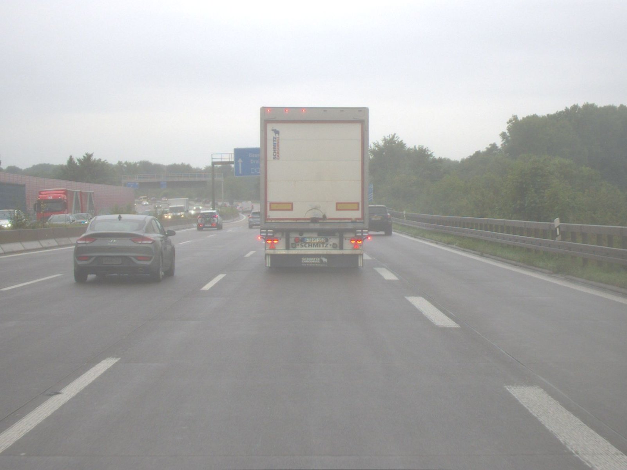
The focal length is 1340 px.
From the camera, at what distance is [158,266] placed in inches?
1027

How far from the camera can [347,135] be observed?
102ft

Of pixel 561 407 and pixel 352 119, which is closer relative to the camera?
pixel 561 407

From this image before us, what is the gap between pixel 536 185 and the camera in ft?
218

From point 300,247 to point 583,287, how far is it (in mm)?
7119

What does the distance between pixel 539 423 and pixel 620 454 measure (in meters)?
1.22

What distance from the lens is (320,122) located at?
31.1m

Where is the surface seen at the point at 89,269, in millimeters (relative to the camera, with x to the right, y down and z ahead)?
(-4291, 653, 25808)

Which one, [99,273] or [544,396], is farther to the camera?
[99,273]

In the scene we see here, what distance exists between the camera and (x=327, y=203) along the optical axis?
31137 millimetres

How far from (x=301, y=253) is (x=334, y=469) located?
23040 mm

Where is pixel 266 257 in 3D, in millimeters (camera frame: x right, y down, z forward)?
(-1090, 530, 31165)

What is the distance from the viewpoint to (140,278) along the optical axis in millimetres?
26344

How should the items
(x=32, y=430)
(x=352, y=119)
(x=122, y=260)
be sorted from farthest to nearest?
(x=352, y=119)
(x=122, y=260)
(x=32, y=430)

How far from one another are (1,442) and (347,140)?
22721 millimetres

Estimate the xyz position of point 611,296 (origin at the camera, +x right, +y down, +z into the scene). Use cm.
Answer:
(537, 110, 2409)

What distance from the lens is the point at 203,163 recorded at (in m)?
30.9

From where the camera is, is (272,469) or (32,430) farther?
(32,430)

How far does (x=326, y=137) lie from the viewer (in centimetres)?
3106

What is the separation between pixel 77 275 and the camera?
26201 millimetres

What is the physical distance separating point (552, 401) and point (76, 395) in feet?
12.9

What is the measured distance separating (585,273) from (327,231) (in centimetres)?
597

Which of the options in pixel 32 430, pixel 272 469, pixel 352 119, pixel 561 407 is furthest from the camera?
pixel 352 119
